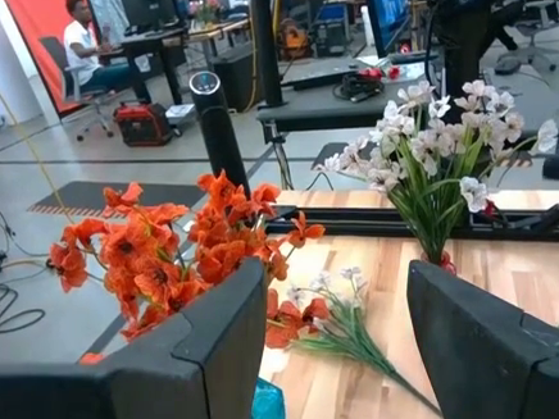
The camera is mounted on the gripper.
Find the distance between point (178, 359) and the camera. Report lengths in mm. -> 60 mm.
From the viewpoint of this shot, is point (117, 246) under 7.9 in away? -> No
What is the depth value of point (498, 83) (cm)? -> Looks like 121.5 cm.
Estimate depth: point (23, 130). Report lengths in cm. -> I'd say 515.3 cm.
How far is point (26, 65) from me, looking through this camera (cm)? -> Its depth is about 509.7 cm.
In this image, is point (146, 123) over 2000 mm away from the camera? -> Yes
